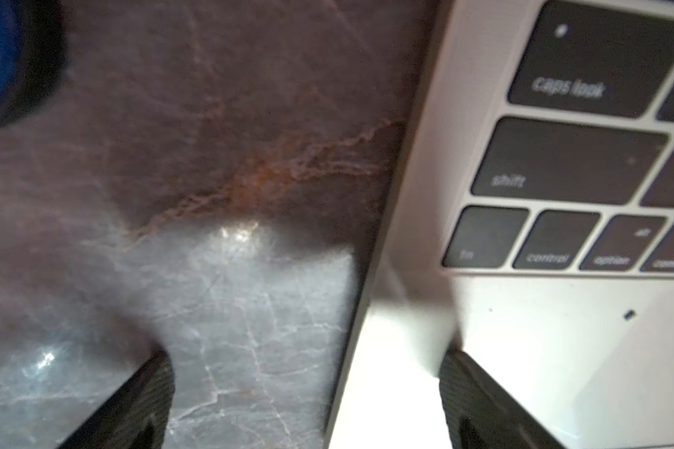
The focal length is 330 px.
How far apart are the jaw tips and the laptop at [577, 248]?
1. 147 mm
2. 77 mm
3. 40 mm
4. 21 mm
2
